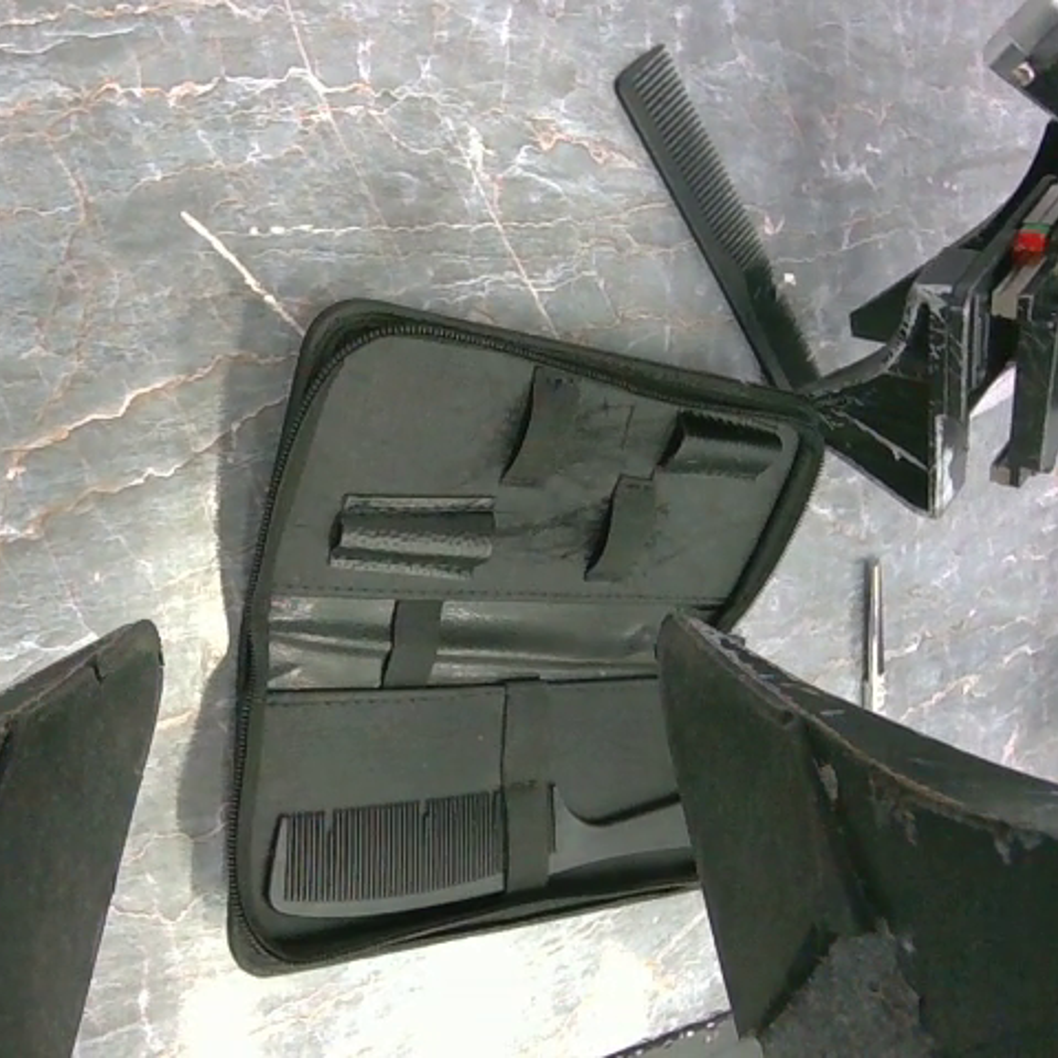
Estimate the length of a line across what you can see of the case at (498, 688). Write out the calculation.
Real size ≈ 20.7 cm
Endpoints: (445, 930), (573, 347)
Size in pixels = sqrt((573 - 445)^2 + (930 - 347)^2) = 597 px
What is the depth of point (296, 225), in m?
0.26
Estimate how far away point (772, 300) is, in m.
0.36
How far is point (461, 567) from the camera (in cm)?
29.3
